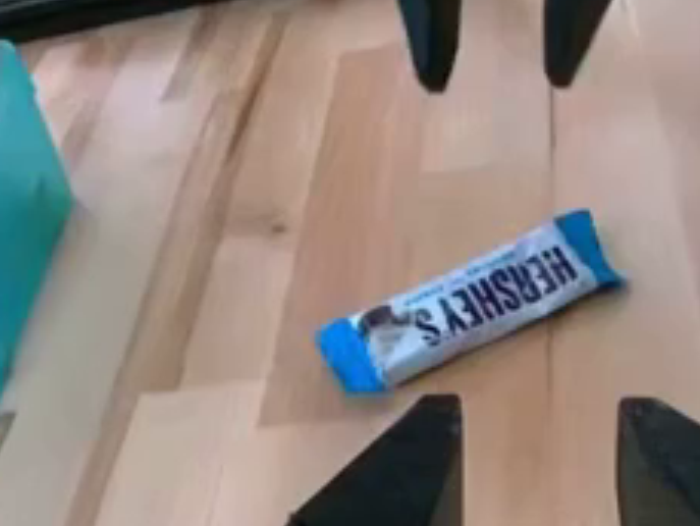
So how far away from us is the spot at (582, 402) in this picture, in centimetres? 26.7 centimetres
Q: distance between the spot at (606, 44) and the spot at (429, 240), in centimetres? 12.8 centimetres
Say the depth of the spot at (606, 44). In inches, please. 15.7 inches
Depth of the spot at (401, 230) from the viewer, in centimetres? 34.7 centimetres
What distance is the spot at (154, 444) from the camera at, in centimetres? 30.5 centimetres
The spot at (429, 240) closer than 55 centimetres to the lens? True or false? true
